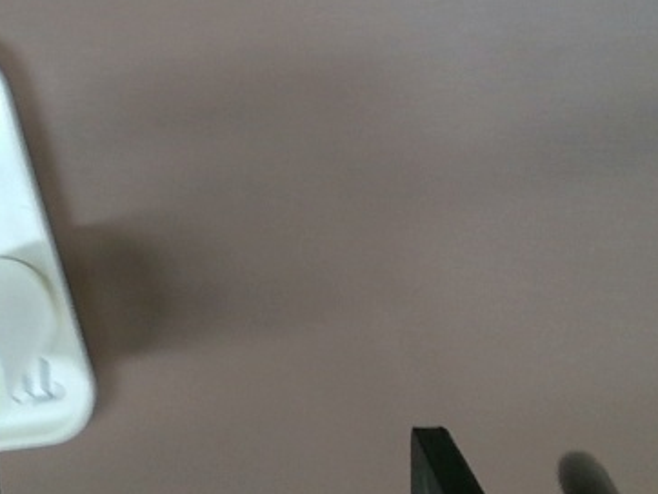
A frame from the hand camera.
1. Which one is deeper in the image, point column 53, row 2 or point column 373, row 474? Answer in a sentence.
Point column 373, row 474 is farther.
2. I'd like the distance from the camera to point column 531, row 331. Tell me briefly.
Approximately 13.9 inches.
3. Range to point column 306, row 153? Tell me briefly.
Close to 13.0 inches.
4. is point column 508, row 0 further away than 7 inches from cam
yes
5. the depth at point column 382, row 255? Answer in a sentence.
Point column 382, row 255 sits about 13.6 inches away.
